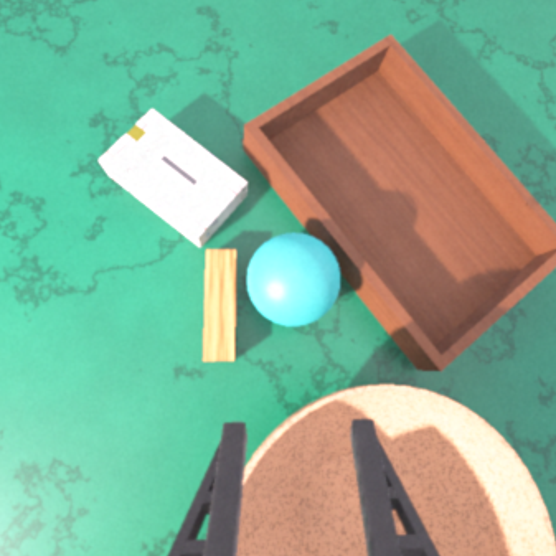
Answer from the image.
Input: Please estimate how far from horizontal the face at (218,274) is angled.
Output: 0°
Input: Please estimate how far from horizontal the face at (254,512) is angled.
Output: 52°
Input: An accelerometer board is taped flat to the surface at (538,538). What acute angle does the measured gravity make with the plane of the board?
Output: 4°
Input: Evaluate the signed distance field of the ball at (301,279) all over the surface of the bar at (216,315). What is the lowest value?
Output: 1 cm
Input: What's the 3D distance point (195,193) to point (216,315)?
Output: 8 cm
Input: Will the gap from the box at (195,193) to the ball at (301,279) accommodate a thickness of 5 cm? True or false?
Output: false
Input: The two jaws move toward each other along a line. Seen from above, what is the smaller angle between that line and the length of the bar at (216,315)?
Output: 90°
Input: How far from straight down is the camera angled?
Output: 12°
